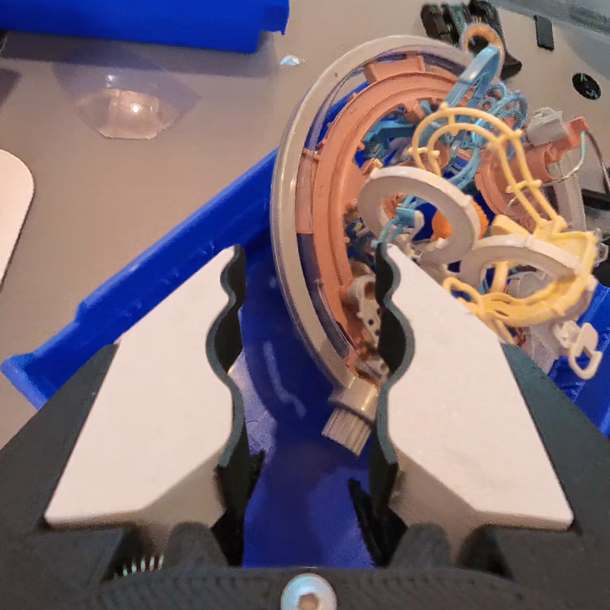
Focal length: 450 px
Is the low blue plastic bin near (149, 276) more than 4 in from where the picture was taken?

yes

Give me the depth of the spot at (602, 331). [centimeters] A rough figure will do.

about 27 cm

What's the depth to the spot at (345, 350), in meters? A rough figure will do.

about 0.20 m

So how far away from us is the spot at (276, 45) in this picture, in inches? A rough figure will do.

about 15 in

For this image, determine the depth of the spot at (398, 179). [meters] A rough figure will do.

about 0.17 m

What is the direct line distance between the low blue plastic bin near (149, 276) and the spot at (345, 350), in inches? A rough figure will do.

about 4 in

